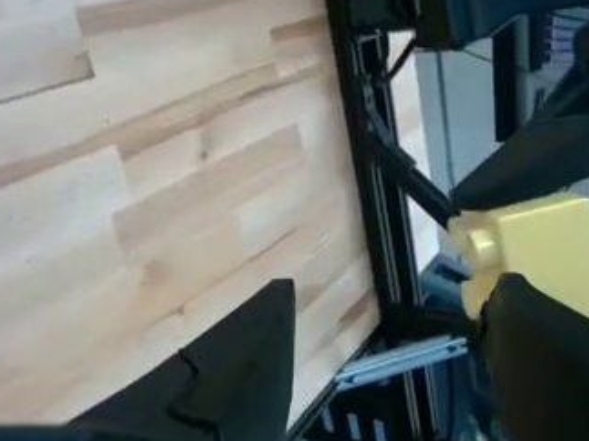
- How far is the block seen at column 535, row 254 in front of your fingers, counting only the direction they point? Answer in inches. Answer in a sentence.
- Ignoring sideways offset, the block seen at column 535, row 254 is ahead of the fingertips along the approach axis by 0.4 inches.
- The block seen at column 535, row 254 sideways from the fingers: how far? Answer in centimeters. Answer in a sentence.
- With respect to the gripper tips, the lateral displacement of the block seen at column 535, row 254 is 3.0 centimeters to the right.
